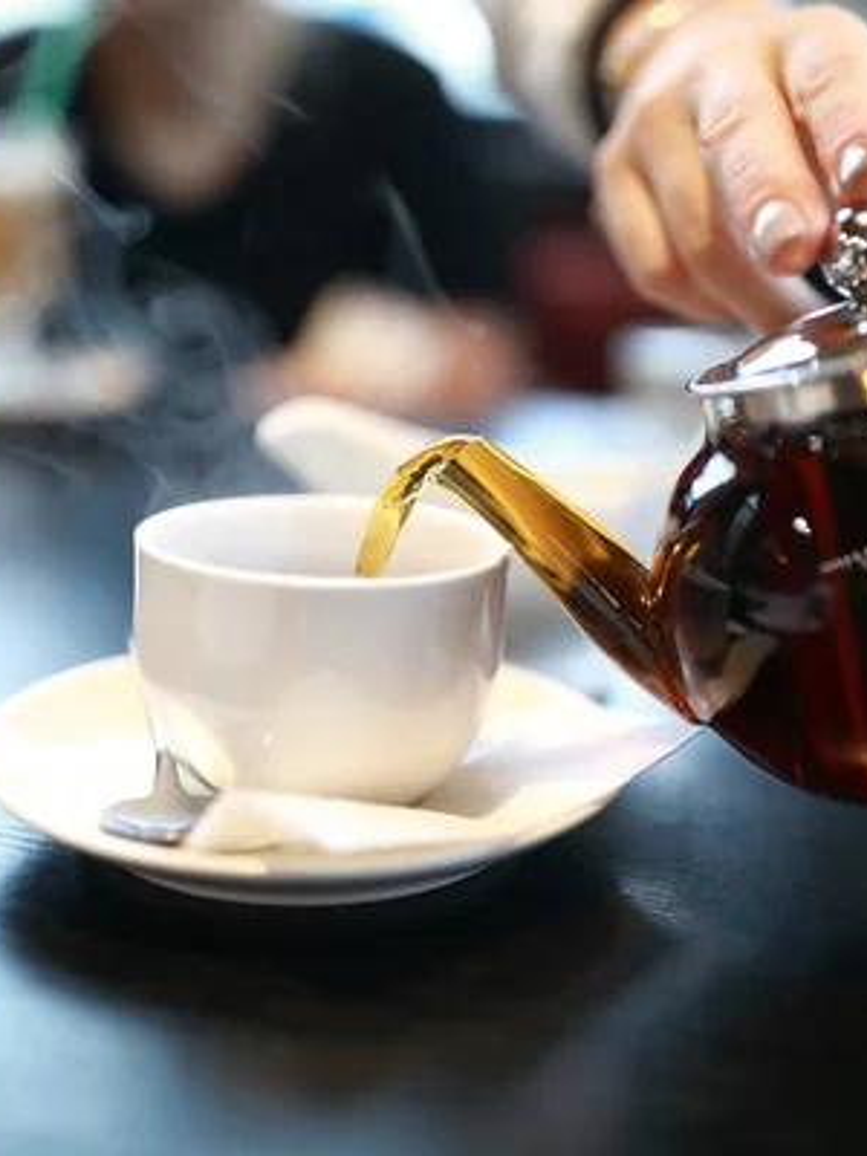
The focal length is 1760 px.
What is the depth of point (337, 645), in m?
0.516
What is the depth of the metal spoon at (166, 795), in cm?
51.4
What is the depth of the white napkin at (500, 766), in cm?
55.7
